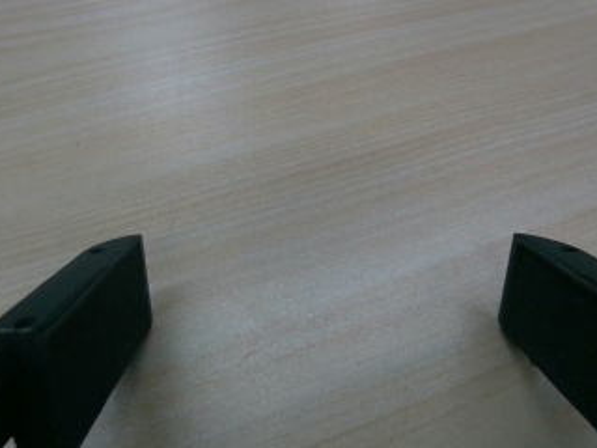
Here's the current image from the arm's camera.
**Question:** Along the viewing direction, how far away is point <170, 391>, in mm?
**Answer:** roughly 91 millimetres

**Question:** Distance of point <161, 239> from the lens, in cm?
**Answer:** roughly 11.2 centimetres

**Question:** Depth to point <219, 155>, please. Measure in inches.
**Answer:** roughly 5.1 inches

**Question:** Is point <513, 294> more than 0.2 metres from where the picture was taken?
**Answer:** no

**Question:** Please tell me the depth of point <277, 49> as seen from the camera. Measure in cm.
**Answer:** roughly 16.0 centimetres

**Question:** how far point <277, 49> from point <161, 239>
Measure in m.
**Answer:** roughly 0.093 metres

